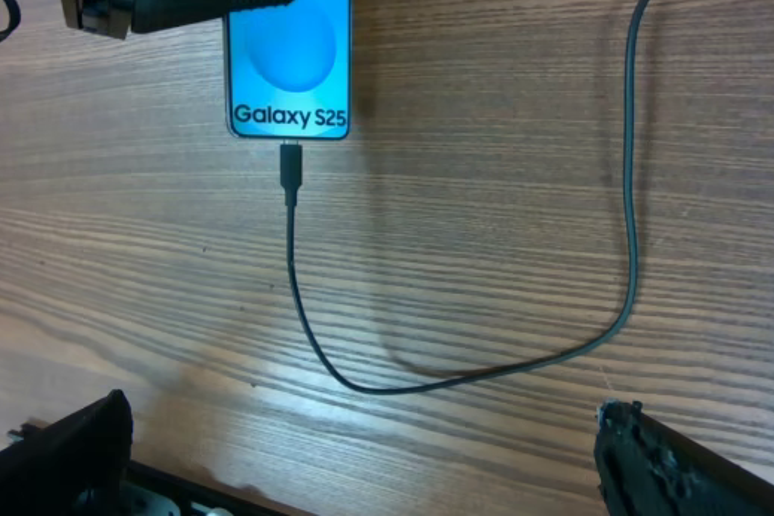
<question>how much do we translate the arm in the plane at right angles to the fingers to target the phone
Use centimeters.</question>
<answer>4.1 to the left and 6.4 up</answer>
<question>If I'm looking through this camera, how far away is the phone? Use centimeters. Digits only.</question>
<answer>24.9</answer>
